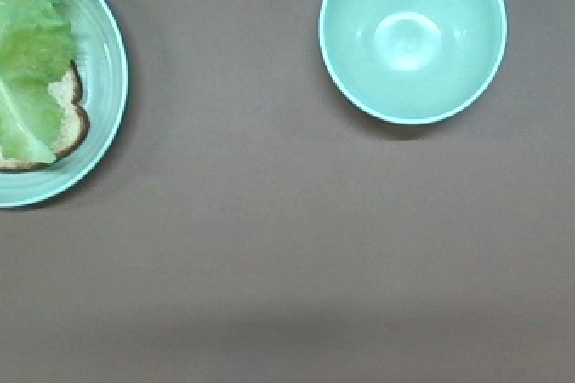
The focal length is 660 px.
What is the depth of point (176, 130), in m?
0.523
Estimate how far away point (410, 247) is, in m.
0.542
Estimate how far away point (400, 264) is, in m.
0.544
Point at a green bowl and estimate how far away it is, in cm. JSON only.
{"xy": [414, 12], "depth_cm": 50.6}
